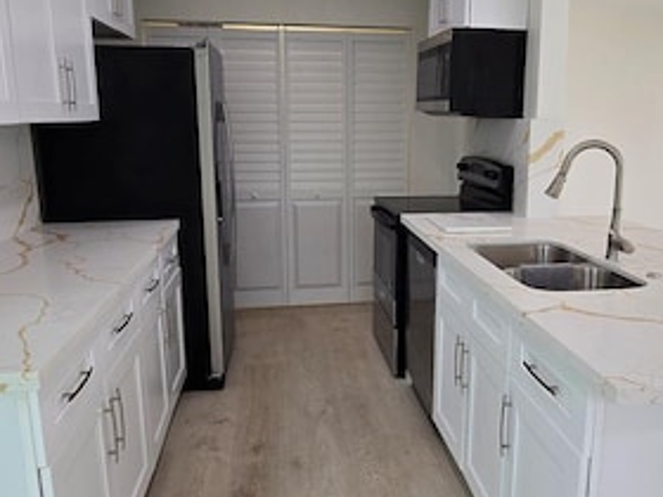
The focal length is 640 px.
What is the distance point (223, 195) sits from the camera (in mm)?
3179

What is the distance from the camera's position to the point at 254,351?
3.78 m

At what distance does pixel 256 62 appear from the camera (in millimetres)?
4267

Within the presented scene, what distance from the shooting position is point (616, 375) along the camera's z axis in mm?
1135

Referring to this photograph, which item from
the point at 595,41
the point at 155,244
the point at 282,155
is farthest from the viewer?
the point at 595,41

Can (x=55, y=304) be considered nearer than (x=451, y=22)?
Yes

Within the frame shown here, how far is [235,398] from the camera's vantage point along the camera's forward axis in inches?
125

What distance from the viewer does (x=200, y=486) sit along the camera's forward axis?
245cm

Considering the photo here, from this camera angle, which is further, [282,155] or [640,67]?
[640,67]

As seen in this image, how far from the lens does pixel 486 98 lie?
2.99 metres

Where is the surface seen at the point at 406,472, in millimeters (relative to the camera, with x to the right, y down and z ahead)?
(300, 869, 2472)

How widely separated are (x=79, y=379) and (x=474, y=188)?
2.38 metres

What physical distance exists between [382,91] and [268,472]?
2.74 m

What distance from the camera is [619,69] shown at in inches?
226

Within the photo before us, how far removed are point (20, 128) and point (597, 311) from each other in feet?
7.82

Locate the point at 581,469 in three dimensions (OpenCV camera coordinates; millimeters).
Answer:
(540, 475, 1325)

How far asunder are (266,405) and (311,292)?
1628mm

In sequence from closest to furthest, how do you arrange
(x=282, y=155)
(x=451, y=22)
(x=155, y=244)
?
(x=155, y=244), (x=451, y=22), (x=282, y=155)

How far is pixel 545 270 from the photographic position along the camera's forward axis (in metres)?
2.24

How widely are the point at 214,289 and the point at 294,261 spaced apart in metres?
1.46

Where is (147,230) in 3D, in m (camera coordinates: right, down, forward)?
(-0.76, -0.08, 2.80)

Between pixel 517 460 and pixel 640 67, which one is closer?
pixel 517 460

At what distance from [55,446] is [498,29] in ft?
8.21
